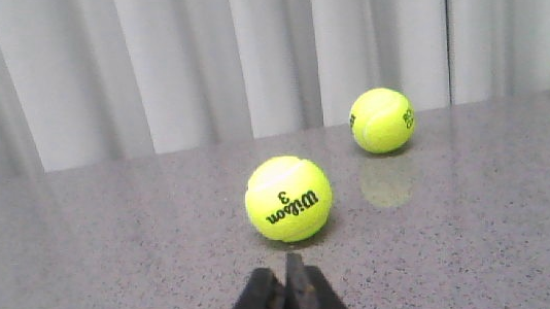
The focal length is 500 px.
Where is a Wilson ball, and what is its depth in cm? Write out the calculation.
Location: (287, 193)
Edges: (247, 190), (329, 207)
Span in the image = √((329 − 247)² + (207 − 190)²) = 84 px
Physical span ≈ 6.4 cm
Depth = focal length × physical span ÷ span in the image = 500 × 6.4 ÷ 84 = 38.1 cm
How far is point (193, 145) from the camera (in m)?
0.680
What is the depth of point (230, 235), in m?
0.432
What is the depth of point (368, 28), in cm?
62.2
